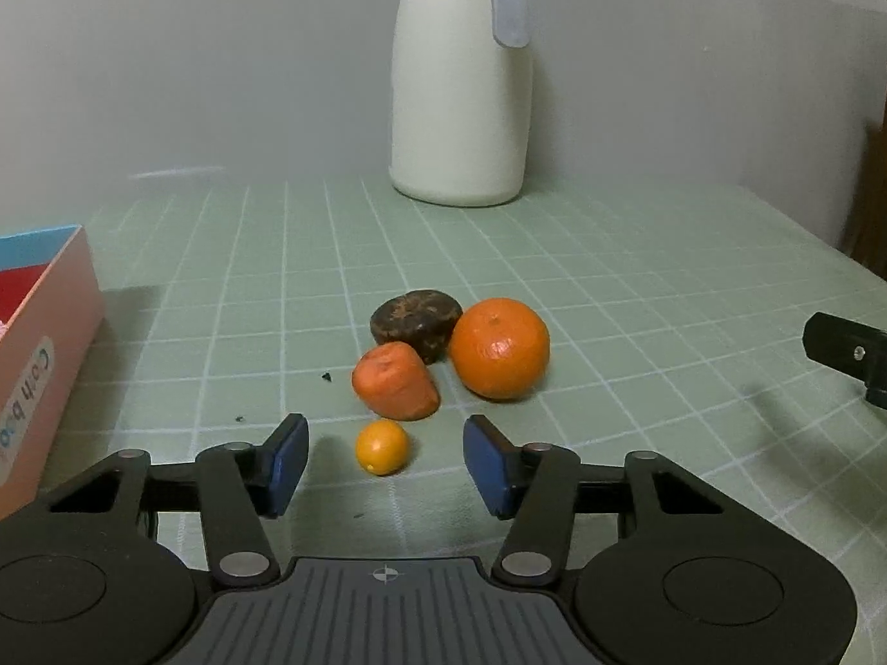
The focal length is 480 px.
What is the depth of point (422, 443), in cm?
18.4
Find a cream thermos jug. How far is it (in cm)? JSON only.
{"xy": [461, 78], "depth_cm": 35.1}
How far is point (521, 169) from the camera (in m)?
0.425
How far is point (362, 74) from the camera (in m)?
0.465
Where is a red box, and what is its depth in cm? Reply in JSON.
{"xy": [0, 374], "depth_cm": 13.0}
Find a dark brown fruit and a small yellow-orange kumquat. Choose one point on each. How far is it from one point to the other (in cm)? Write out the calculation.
Dark brown fruit: pixel (416, 319), depth: about 21.3 cm
Small yellow-orange kumquat: pixel (382, 446), depth: about 16.3 cm
Offset in the image plane: about 4.6 cm
Depth offset = 21.3 - 16.3 = 5.0 cm
Straight-line distance = sqrt(offset in the image plane^2 + depth offset^2) = sqrt(4.6^2 + 5.0^2) = 6.8 cm
